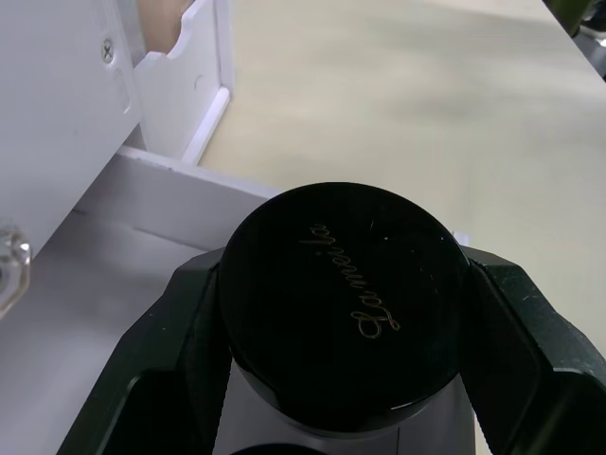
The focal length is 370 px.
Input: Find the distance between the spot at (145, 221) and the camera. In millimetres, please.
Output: It's 143 mm away.
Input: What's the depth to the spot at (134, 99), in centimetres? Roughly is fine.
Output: Close to 11 cm.
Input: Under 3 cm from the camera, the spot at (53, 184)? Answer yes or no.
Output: No
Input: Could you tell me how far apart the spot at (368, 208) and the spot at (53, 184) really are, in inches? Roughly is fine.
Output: That's roughly 3 in.
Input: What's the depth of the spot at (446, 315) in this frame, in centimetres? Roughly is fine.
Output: Approximately 7 cm.
